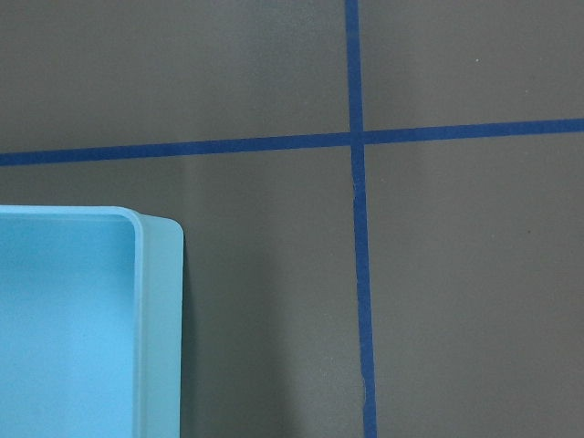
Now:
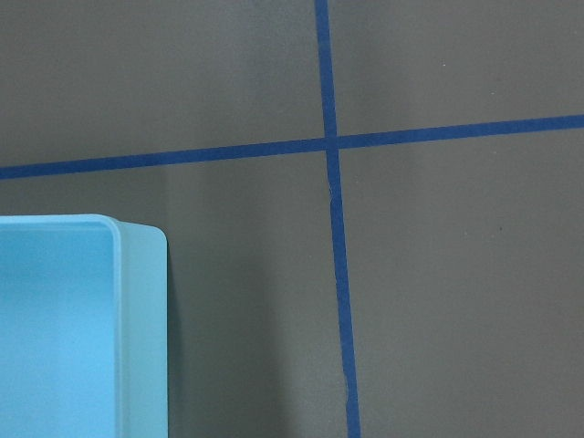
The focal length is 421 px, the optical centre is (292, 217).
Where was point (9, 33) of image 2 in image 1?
[24, 12]
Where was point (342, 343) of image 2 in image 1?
[361, 345]
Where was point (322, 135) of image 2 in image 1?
[347, 129]
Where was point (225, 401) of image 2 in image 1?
[239, 399]
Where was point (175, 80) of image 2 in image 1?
[196, 67]
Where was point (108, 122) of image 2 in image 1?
[125, 109]
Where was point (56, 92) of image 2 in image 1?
[71, 76]
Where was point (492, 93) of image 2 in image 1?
[526, 91]
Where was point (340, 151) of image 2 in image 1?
[366, 146]
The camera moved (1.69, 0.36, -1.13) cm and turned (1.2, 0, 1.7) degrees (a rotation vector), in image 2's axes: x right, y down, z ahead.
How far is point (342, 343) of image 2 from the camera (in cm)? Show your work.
Same point in image 1: (361, 345)
Lens distortion: small
Without the rotation = (361, 345) rotated by (-1.2, 0, -1.7) degrees = (365, 353)
Shift in x = 365 − 342 = 23 px
Pixels from centre = 365 − 292 = 73 px
Depth = (focal length × move right − pixels from centre × move ahead) / shift = (421 × 1.69 − 73 × (-1.13)) / 23 = (711.49 − (-82.49)) / 23 = 793.98 / 23 = 34.5 cm
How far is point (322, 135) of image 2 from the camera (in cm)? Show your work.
Same point in image 1: (347, 129)
Lens distortion: small
Without the rotation = (347, 129) rotated by (-1.2, 0, -1.7) degrees = (344, 137)
Shift in x = 344 − 322 = 22 px
Pixels from centre = 344 − 292 = 52 px
Depth = (focal length × move right − pixels from centre × move ahead) / shift = (421 × 1.69 − 52 × (-1.13)) / 22 = (711.49 − (-58.76)) / 22 = 770.25 / 22 = 35.0 cm
